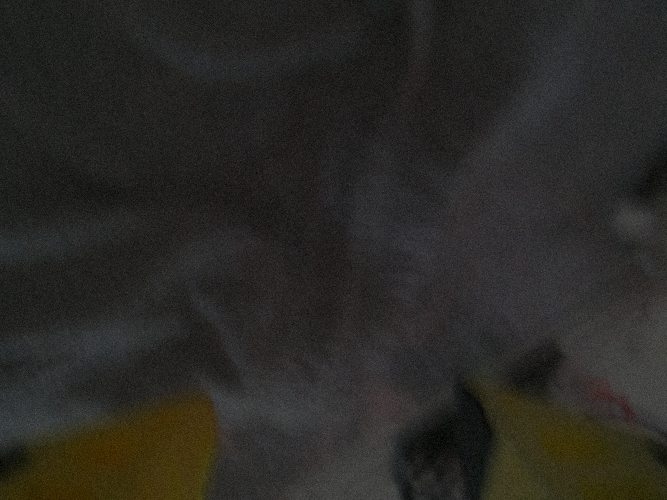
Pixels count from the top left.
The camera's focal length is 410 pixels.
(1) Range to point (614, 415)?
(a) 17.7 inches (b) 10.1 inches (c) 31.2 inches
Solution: (a) 17.7 inches
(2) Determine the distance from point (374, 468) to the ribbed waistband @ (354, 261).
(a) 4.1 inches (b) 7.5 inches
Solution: (b) 7.5 inches
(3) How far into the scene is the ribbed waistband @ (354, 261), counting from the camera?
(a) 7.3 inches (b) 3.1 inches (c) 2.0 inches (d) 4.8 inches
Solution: (a) 7.3 inches
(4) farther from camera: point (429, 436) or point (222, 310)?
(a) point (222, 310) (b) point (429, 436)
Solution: (b) point (429, 436)
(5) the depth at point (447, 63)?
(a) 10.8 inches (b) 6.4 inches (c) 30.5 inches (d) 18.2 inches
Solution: (b) 6.4 inches
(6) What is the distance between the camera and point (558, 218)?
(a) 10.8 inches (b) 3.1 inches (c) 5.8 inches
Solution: (a) 10.8 inches
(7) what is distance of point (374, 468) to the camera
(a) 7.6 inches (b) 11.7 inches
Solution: (b) 11.7 inches
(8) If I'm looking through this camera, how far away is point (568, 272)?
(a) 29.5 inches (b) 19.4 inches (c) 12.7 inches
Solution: (c) 12.7 inches
